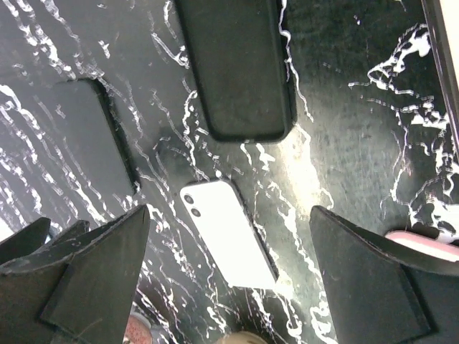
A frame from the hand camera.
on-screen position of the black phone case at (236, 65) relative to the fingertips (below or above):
above
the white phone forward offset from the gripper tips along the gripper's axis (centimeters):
6.8
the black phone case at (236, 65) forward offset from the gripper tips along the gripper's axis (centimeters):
12.5
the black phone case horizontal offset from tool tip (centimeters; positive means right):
0.5
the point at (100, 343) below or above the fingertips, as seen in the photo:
below
